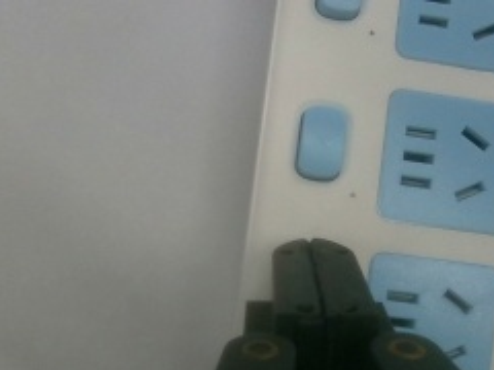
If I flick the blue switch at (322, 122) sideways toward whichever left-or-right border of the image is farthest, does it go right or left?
left

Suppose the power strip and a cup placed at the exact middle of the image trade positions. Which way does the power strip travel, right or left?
left

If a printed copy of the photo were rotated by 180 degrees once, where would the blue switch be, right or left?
left

